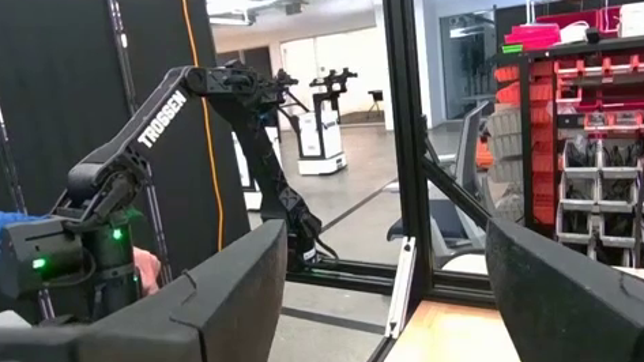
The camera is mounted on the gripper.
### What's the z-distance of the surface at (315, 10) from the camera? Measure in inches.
Close to 186.1 in.

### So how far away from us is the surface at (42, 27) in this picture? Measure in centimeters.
The camera is 189.5 cm from the surface at (42, 27).

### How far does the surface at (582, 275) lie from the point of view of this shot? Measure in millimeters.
It's 72 mm away.

